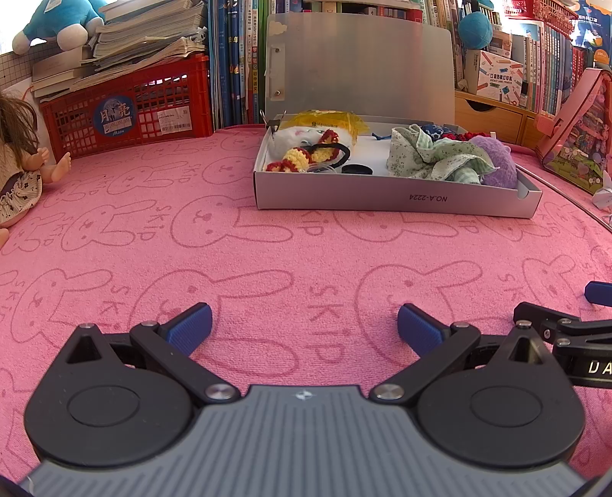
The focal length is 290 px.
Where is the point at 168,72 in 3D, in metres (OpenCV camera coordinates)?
(-0.220, -0.272, 0.365)

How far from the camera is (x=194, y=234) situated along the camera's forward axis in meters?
0.22

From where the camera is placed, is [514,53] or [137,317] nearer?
[137,317]

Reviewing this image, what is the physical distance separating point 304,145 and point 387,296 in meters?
0.19

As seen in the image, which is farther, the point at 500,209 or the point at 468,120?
the point at 468,120

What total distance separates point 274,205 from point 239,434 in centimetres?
20.9

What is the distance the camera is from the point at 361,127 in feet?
1.22

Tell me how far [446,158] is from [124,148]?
0.51 m

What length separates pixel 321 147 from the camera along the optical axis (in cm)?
28.1

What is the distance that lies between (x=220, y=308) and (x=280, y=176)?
0.376 feet

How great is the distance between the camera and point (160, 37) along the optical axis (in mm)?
301

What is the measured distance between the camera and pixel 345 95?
1.365ft

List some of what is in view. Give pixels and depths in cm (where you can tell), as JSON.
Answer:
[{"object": "green checked cloth", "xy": [432, 157], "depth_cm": 26.8}, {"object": "doll", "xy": [19, 168]}, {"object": "yellow bag", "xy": [329, 121], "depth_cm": 33.9}, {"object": "purple plush", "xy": [495, 161]}, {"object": "grey cardboard box", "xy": [383, 195], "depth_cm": 23.4}, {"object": "red crate", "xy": [130, 111], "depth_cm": 39.9}]

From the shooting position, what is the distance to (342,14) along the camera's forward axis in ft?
1.18

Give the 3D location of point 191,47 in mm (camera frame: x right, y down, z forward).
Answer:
(-158, -268, 309)

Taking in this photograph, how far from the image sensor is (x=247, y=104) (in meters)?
0.44

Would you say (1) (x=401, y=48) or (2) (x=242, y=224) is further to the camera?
(1) (x=401, y=48)

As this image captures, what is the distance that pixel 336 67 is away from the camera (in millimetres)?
398
